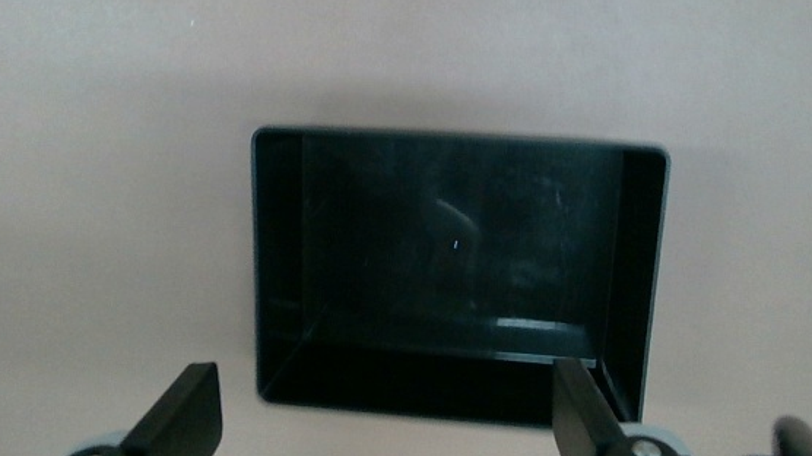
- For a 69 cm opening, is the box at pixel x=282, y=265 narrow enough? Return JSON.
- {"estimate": true}
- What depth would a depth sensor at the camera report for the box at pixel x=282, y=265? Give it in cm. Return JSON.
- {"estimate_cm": 52.9}
